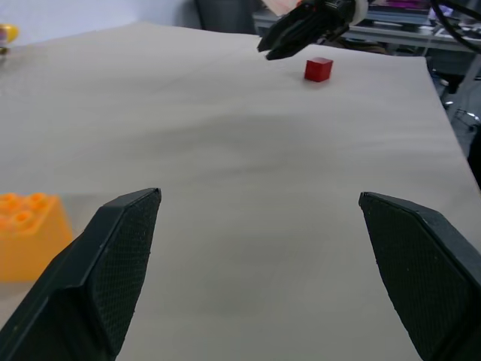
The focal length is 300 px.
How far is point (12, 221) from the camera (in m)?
0.153
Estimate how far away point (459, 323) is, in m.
0.059
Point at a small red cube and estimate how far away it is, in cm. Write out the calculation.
Pixel: (317, 69)
Edge pixels: (305, 67), (331, 72)
Size in pixels = sqrt((331 - 305)^2 + (72 - 67)^2) = 26 px
Physical size: about 4.5 cm
Depth = focal length * physical size / size in pixels = 300 * 4.5 / 26 = 51.9 cm
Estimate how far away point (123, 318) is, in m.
0.071
